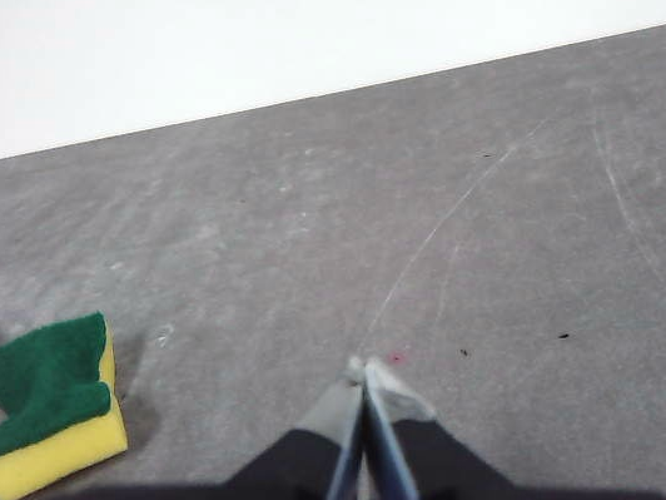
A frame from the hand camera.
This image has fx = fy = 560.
* **pixel [347, 159] depth from viewpoint (centimeters):** 55.9
* **further back: pixel [240, 181] or pixel [392, 49]:** pixel [392, 49]
* **spatial distance pixel [392, 49] to pixel [387, 78] (centimeters):** 3.6
* **farthest of pixel [127, 33] and pixel [227, 295]:** pixel [127, 33]
